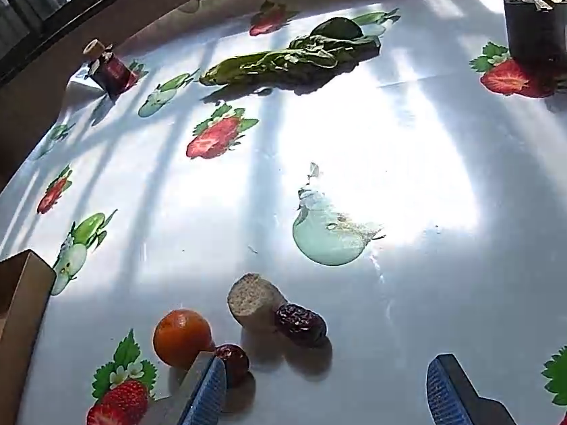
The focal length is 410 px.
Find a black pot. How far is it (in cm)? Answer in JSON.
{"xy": [539, 19], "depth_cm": 22.9}
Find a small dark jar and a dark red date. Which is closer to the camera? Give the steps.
Small dark jar: pixel (113, 70), depth ≈ 55.1 cm
Dark red date: pixel (301, 323), depth ≈ 18.7 cm
Comparison: 18.7 < 55.1
Answer: dark red date
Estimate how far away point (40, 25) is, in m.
1.178
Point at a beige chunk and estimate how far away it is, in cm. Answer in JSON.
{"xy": [255, 301], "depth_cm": 19.9}
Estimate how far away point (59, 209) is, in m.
0.397
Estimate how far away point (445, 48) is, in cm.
31.4
